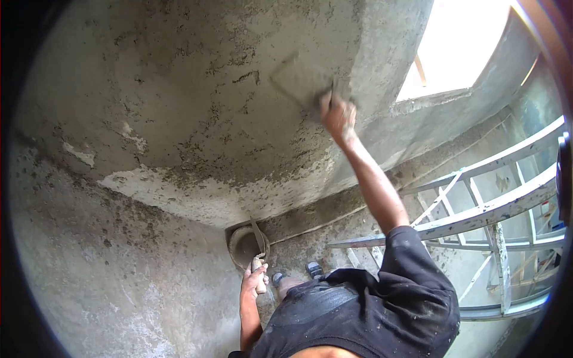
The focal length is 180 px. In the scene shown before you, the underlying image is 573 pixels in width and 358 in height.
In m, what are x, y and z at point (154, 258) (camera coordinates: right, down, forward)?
(-0.481, 0.284, 0.476)

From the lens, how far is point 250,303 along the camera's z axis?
44.7 cm

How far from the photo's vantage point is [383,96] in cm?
48.8

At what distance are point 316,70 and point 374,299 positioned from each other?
0.426 meters

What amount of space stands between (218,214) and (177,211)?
255 mm

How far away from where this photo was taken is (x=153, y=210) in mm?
565

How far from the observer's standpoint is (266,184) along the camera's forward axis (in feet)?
2.618

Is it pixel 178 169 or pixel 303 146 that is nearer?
pixel 178 169

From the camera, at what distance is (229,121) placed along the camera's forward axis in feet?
1.239

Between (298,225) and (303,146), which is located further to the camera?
(298,225)

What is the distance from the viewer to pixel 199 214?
2.689 ft

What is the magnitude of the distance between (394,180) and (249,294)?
4.774 ft

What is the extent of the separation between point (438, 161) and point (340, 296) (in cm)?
184.1

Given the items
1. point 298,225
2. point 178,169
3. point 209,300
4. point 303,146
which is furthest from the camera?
point 298,225

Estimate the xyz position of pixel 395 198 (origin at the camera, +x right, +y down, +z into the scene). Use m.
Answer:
(0.236, 0.045, 0.360)

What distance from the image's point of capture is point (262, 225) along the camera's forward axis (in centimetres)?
140.3

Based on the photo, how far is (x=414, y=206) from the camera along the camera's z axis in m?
1.429

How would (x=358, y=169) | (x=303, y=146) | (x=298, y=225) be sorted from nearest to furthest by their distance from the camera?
(x=358, y=169) → (x=303, y=146) → (x=298, y=225)

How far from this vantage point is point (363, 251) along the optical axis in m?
1.326

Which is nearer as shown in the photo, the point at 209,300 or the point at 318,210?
the point at 209,300

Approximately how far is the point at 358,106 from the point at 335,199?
1010 mm

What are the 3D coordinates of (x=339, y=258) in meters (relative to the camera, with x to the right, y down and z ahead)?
(0.405, 0.653, 1.362)

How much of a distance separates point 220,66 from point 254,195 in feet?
2.198
